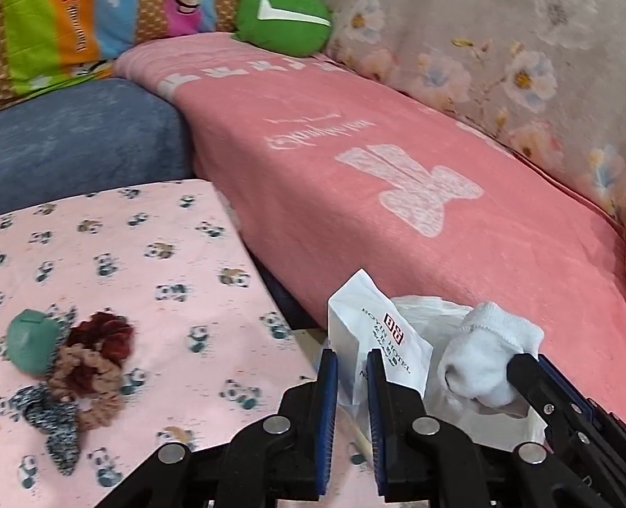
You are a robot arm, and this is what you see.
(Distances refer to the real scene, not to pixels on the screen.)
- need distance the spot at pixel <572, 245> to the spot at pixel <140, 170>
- Between the spot at pixel <572, 245> and the spot at pixel <140, 170>, the distance is 95.4 cm.
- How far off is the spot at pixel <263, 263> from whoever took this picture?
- In this image, the depth of the spot at pixel <263, 263> is roughly 66.5 cm.
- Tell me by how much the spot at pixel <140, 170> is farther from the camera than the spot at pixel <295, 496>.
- The extra depth of the spot at pixel <140, 170> over the spot at pixel <295, 496> is 63.3 cm.
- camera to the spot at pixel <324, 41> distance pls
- The spot at pixel <324, 41> lies at roughly 110.5 cm from the camera.
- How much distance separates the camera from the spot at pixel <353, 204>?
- From where the picture was taken, the spot at pixel <353, 204> is about 49.3 cm away.
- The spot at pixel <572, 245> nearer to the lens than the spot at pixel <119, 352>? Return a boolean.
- false
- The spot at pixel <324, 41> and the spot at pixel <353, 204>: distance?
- From the spot at pixel <324, 41> to the spot at pixel <353, 204> it is 94.3 cm.
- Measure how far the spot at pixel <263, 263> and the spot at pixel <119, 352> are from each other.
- Measured point to point, the spot at pixel <263, 263> and the spot at pixel <119, 352> are 40.8 cm apart.
